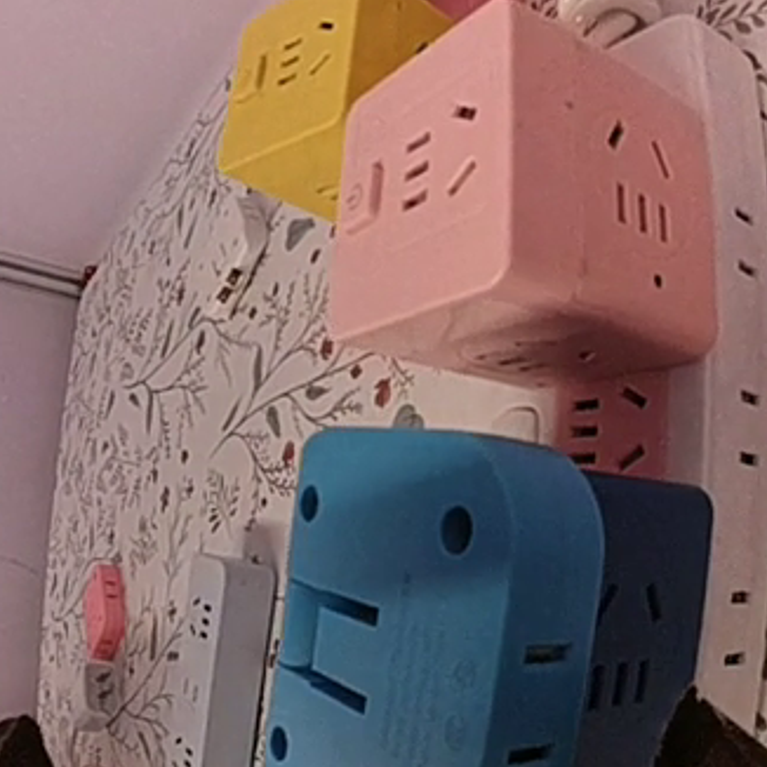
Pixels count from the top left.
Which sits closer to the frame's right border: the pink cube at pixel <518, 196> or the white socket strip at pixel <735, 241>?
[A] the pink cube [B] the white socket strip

B

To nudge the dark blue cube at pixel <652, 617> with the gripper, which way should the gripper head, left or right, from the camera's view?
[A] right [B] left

A

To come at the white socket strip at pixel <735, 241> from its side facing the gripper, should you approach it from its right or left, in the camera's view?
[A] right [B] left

B

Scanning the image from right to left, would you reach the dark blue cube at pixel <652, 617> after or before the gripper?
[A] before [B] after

A

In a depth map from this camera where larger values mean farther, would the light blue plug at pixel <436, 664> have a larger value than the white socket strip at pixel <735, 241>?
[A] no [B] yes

A

